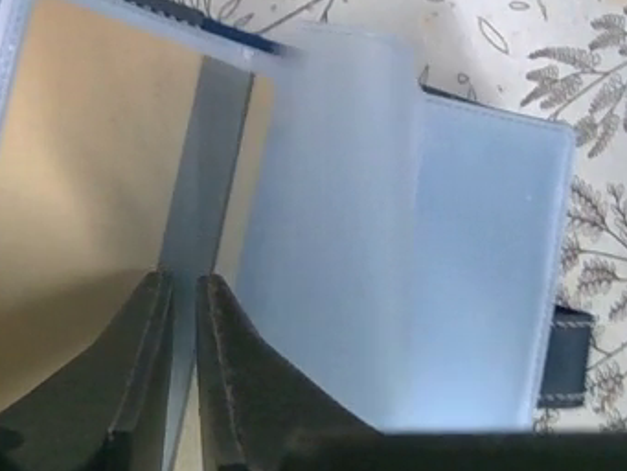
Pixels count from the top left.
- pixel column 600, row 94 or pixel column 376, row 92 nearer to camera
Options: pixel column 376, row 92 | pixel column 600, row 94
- pixel column 376, row 92
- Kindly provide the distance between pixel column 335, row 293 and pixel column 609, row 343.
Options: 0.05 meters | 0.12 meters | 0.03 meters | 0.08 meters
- 0.12 meters
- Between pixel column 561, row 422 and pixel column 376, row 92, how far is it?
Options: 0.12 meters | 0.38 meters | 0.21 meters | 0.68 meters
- 0.12 meters
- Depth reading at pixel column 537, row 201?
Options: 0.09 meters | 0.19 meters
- 0.19 meters
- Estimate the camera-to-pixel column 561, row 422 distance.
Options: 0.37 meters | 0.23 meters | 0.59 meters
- 0.23 meters
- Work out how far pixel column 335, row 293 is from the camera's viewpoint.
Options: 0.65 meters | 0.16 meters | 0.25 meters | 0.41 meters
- 0.16 meters
